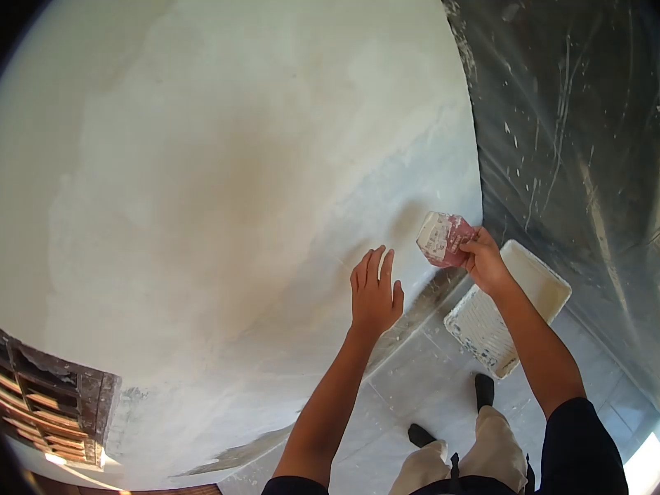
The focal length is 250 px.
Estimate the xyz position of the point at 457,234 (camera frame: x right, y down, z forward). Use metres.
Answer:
(0.229, -0.024, 0.415)

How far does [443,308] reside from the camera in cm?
118.5

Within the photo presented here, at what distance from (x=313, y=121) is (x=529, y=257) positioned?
744 mm

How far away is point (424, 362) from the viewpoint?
1112mm

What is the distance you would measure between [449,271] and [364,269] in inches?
27.21

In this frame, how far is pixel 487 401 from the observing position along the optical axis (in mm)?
839

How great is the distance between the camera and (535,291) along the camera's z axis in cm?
61.7

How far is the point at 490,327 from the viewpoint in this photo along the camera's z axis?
635 mm

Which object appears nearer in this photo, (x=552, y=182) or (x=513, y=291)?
(x=513, y=291)

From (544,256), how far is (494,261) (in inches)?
20.94

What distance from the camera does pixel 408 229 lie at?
57.4 cm

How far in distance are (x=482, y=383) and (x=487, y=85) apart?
1165mm

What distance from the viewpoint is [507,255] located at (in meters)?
0.667

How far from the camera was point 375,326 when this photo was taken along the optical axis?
40.7 centimetres

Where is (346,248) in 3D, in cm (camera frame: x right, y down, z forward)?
(3.1, 0.2, 48.1)

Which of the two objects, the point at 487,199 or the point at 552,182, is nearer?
the point at 552,182

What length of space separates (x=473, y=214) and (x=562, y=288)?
0.404 meters

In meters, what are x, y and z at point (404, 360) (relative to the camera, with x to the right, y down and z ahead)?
(0.372, 0.579, 1.165)

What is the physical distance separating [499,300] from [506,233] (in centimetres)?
56.9

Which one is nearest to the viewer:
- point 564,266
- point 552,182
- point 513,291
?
point 513,291

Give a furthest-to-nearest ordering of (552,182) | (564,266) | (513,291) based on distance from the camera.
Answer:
(564,266)
(552,182)
(513,291)

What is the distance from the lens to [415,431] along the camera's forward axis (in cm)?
96.2

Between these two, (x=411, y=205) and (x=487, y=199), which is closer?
(x=411, y=205)
